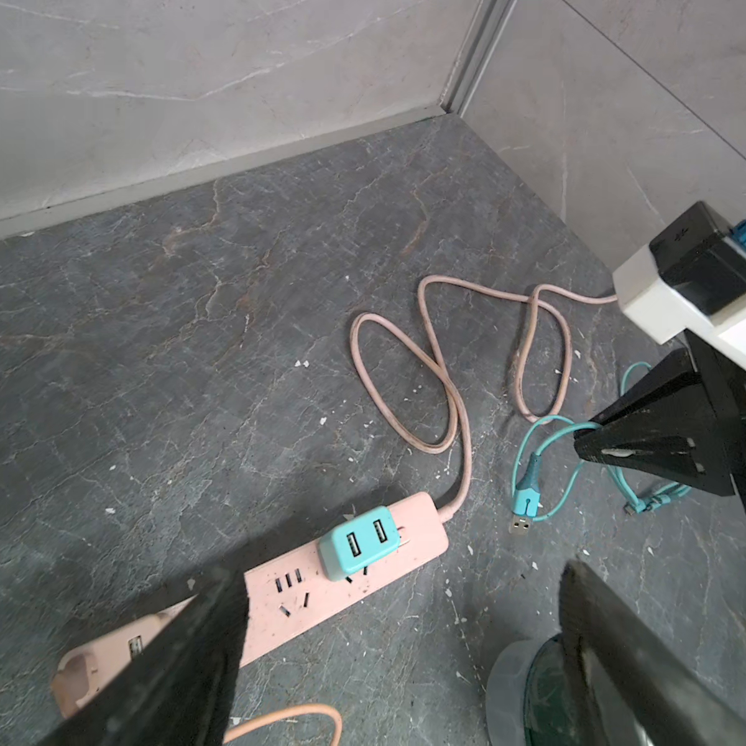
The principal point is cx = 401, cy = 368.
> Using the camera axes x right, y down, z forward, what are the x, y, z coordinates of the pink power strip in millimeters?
(-67, 140, 261)
